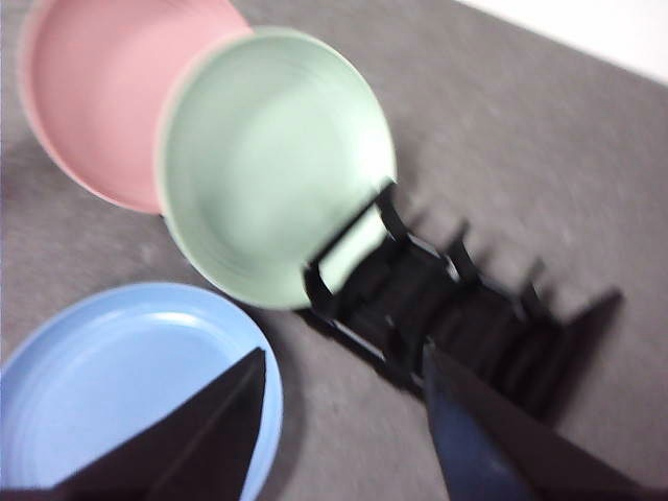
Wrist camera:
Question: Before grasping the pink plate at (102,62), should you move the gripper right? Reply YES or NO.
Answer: NO.

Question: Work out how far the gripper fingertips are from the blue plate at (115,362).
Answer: About 11.3in.

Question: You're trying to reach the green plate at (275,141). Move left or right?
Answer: Left.

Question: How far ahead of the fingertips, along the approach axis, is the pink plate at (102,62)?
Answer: About 11.9in.

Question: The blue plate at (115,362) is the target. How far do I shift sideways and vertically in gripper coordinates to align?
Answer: Left by 6.6in and down by 5.2in.

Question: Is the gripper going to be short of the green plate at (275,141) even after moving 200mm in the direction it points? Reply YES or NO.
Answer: YES.

